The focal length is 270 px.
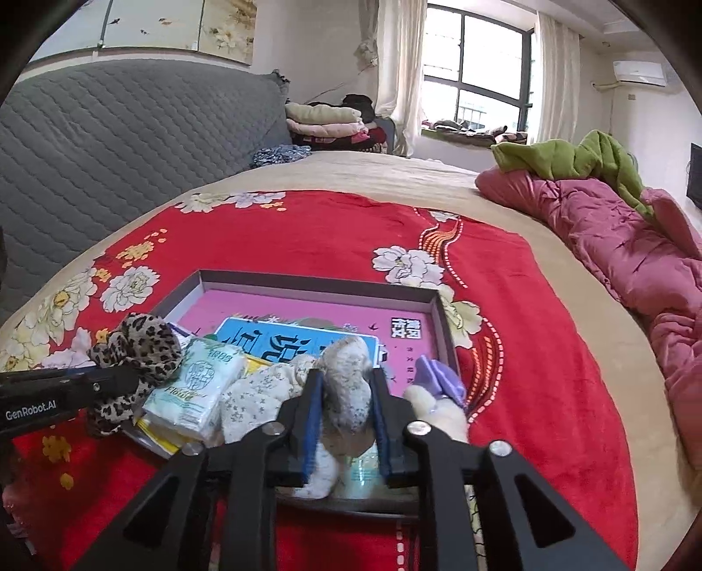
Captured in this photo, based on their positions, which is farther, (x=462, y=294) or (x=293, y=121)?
(x=293, y=121)

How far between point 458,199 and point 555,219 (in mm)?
330

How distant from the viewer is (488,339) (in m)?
0.259

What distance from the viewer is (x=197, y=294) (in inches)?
12.13

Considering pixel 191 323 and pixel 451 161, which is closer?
pixel 191 323

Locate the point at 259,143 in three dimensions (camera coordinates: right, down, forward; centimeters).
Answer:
(-46.1, -85.5, 116.2)

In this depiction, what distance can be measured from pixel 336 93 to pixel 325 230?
2.446 meters

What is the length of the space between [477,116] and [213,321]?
369.2 centimetres

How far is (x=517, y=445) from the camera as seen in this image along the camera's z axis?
0.168 meters

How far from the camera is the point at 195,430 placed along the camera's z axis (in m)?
0.133

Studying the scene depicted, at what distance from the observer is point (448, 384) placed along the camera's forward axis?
0.146m

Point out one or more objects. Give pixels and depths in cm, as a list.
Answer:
- shallow box (316, 283): 30.2 cm
- tissue packet (193, 391): 15.3 cm
- speckled scrunchie (347, 387): 10.5 cm

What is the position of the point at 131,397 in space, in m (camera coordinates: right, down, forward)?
(-0.151, 0.063, 0.134)

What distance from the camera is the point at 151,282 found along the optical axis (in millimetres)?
314

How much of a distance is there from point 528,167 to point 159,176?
120.9cm

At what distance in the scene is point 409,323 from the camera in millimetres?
282

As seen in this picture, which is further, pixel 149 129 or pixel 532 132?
pixel 532 132

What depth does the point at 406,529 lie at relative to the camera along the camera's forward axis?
0.399ft
